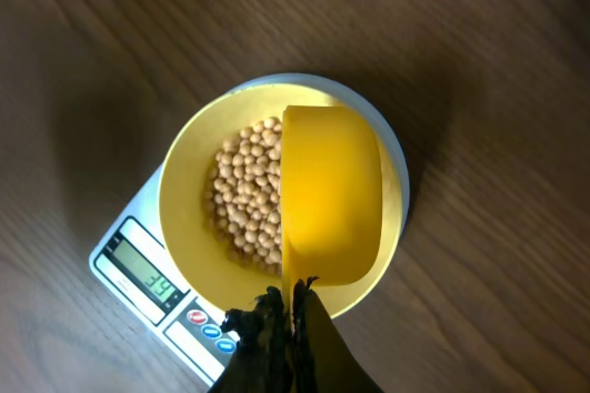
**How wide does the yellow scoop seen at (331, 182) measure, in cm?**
approximately 3.2 centimeters

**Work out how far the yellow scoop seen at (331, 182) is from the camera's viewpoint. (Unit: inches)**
approximately 4.3 inches

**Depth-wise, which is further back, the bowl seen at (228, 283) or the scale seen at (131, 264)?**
the scale

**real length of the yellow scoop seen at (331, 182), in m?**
approximately 0.057 meters

